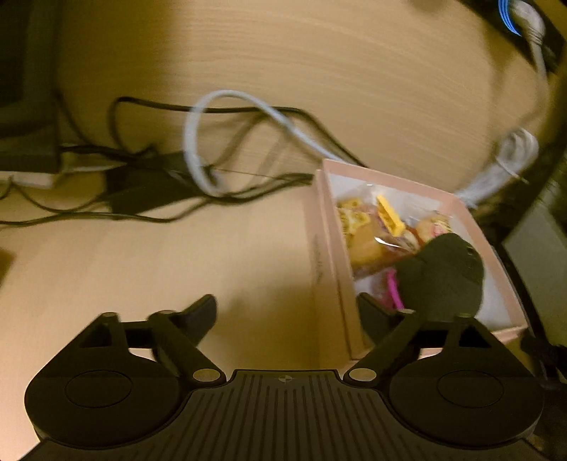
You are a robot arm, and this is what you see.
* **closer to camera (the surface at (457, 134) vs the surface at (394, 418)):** the surface at (394, 418)
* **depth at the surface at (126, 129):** 27.3cm
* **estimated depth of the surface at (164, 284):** 19.6cm
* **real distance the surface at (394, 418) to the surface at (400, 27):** 31.5cm
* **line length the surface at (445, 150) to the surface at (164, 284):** 36.5cm
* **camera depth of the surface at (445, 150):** 30.4cm
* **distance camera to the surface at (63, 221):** 20.6cm
